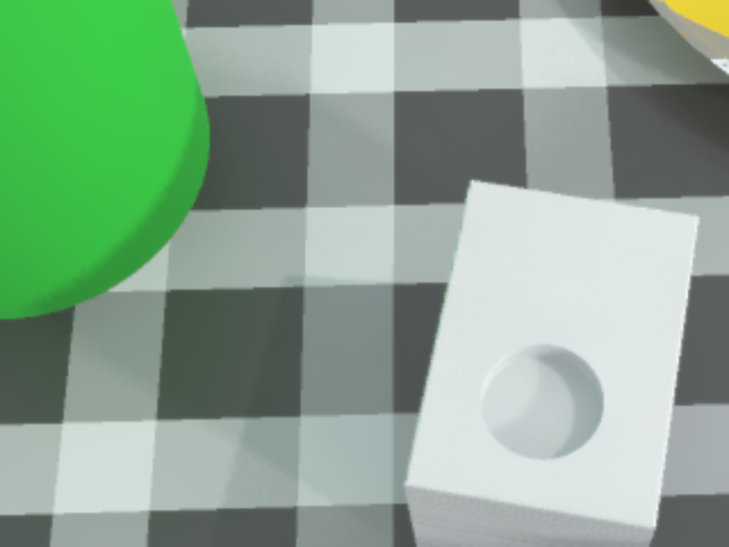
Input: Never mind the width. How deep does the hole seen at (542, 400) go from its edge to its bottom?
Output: around 0.6 cm
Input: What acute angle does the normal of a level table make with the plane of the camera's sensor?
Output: around 64 degrees
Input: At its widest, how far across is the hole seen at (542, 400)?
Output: around 2.3 cm
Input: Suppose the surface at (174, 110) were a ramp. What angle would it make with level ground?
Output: around 89 degrees
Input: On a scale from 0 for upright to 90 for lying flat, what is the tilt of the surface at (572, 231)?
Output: around 90 degrees
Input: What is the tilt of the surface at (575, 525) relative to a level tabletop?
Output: around 89 degrees
